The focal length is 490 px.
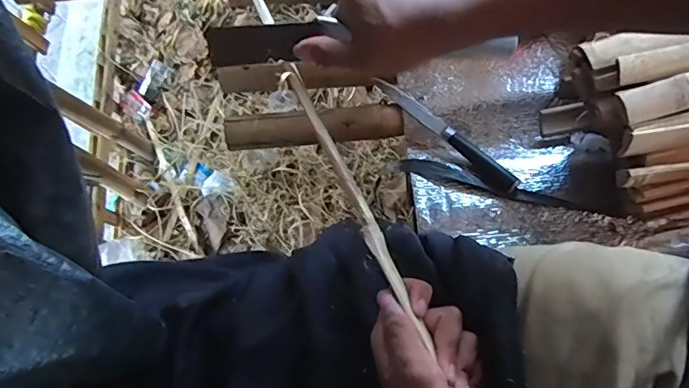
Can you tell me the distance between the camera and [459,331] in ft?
1.230

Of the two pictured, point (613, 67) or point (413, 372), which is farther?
point (613, 67)

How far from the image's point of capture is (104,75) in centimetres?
120.9

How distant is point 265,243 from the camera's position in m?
1.099

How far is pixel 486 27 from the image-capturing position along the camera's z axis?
0.377m

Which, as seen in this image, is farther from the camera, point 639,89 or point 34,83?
point 639,89

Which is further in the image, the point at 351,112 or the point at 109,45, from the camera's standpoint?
the point at 109,45

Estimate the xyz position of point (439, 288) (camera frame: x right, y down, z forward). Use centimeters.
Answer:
(8.2, 8.1, 41.4)

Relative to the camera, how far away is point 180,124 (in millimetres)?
1177

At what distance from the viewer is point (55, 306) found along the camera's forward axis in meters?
0.411

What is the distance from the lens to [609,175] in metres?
0.562

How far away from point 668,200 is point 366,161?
699mm

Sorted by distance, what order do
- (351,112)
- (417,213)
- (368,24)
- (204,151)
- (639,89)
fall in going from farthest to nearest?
(204,151) > (351,112) > (417,213) > (639,89) > (368,24)

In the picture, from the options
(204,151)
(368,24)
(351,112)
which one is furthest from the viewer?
(204,151)

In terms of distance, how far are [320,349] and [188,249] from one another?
0.725 m

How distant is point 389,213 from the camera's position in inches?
43.39

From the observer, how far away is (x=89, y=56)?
1436 mm

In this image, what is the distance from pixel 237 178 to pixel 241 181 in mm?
12

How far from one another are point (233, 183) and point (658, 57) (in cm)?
86.2

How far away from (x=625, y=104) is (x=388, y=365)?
32.5 centimetres

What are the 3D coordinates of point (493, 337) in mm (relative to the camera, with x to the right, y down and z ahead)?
(116, 111, 374)

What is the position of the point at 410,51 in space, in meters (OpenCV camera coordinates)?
(0.054, -0.116, 0.399)

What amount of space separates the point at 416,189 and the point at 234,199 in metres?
0.619
